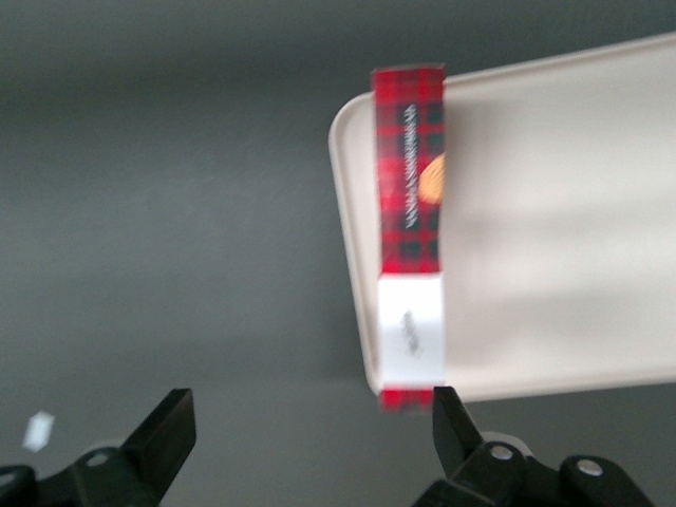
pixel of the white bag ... Not in frame
farther target (the red cookie box, the spot at pixel x=158, y=407) ... The red cookie box
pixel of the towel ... Towel not visible
the spot at pixel x=620, y=113 depth from viewpoint ... 12 inches
the spot at pixel x=274, y=395 camera distance ... 15 inches
